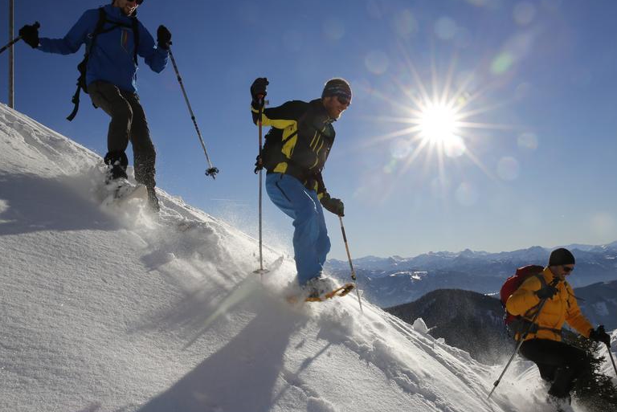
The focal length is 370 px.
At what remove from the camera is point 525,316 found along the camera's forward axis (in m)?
4.56

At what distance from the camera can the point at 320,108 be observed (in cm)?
428

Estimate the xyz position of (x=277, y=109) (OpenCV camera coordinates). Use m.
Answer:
(-0.33, -1.08, 4.23)

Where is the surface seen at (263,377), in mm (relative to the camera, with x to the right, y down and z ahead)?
(-274, 1077, 2304)

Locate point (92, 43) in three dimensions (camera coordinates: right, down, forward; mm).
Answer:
(-2496, -1885, 4539)

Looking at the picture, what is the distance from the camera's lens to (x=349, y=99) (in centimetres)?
432

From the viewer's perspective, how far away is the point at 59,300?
2.18 meters

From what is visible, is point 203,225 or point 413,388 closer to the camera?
point 413,388

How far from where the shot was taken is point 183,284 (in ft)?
10.1

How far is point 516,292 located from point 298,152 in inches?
129

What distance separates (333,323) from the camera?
11.5ft

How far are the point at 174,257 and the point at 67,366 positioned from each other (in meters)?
1.72

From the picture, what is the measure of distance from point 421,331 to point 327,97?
5.75 m

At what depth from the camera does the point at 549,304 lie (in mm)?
4514

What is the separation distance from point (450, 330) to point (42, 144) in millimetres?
63386

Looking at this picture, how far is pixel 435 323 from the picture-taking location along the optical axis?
61.1m

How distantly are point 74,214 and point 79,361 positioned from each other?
6.98 ft

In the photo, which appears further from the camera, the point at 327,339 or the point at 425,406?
the point at 327,339

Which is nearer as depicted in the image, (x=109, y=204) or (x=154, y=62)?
(x=109, y=204)

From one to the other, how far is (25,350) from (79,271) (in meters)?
0.93

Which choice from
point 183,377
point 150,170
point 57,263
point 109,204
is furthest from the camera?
point 150,170

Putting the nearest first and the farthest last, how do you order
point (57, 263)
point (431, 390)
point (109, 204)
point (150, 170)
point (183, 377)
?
1. point (183, 377)
2. point (57, 263)
3. point (431, 390)
4. point (109, 204)
5. point (150, 170)

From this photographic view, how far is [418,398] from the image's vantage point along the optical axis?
276 centimetres
